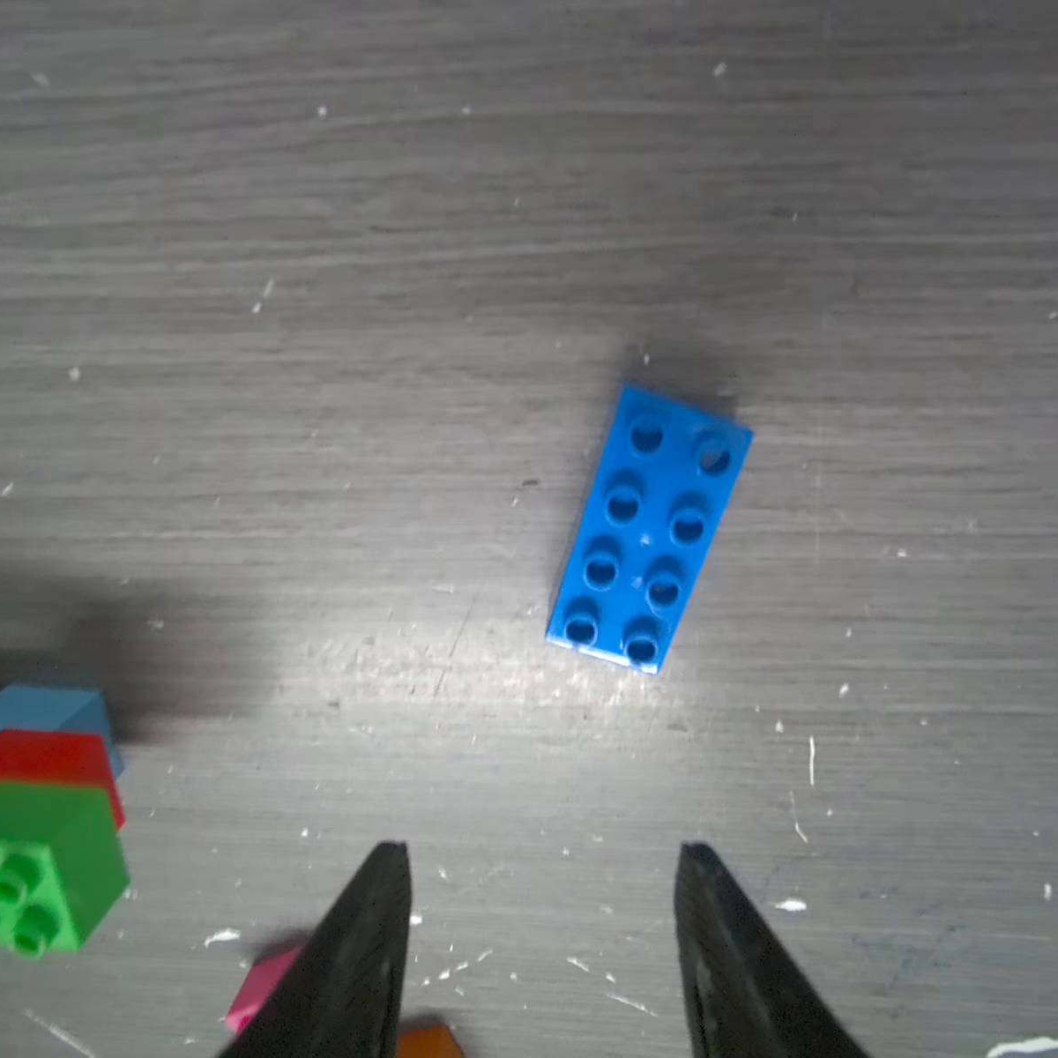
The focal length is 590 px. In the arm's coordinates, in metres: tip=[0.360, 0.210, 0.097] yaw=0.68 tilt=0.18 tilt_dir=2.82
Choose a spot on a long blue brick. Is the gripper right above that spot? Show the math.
Long blue brick: at (649, 532)
Going straight down, the gripper lands at: (595, 627)
Gap right in the image ≈ 0.013 m
Gap up in the image ≈ 0.034 m
Image right, in the arm's axes = (cos(yaw), sin(yaw)) = (cos(0.68), sin(0.68)) = (0.778, 0.629)
Image up, in the arm's axes = (-sin(yaw), cos(yaw)) = (-0.629, 0.778)
Move = gap right * image right + gap up * image up = 0.013 * (0.778, 0.629) + 0.034 * (-0.629, 0.778) = (-0.011, 0.035) m
Target = tip + move = (0.360, 0.210) + (-0.011, 0.035) = (0.349, 0.245) m
Distance to move = sqrt((-0.011)^2 + 0.035^2) = 0.037 m
Lined up (within 0.02 m)? 0.037 >= 0.02, so no
